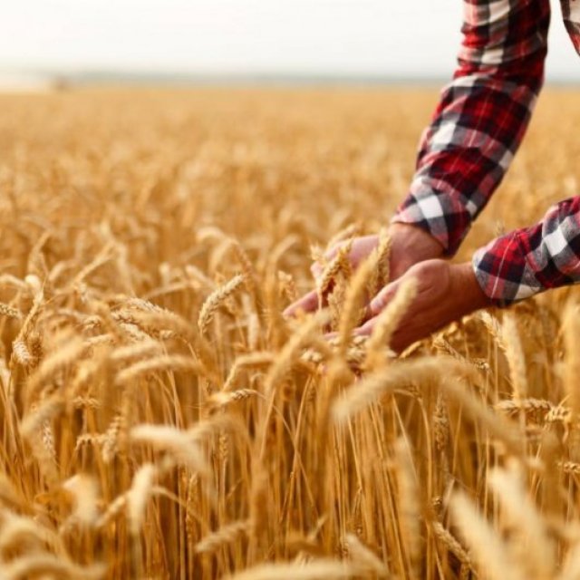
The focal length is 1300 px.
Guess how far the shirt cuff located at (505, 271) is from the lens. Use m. 1.60 m
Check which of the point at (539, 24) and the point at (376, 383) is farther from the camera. the point at (539, 24)
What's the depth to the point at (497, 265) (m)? 1.60 m
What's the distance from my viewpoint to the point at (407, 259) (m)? 1.75 m
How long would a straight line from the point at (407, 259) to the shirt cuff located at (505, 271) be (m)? 0.19 m
